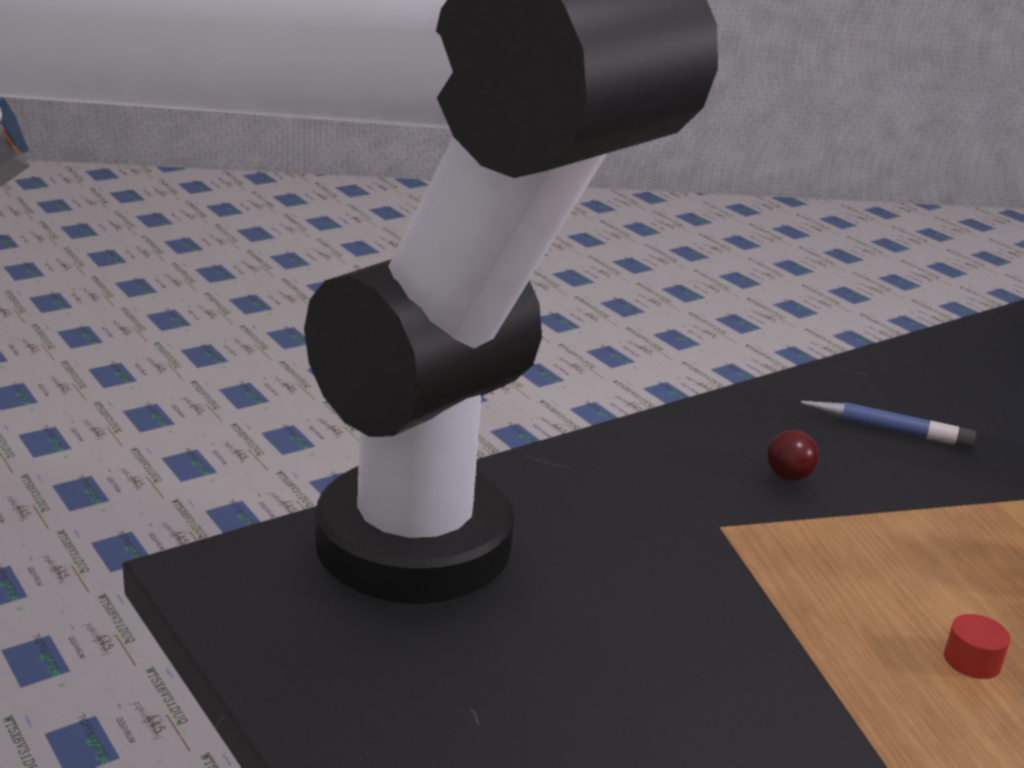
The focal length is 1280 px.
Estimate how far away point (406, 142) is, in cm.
349.3
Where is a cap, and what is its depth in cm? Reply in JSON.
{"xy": [976, 646], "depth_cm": 79.4}
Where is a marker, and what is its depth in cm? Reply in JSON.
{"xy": [898, 423], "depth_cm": 107.7}
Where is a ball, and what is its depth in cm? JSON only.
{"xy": [793, 455], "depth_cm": 97.8}
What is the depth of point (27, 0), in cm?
73.6
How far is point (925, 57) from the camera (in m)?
3.49
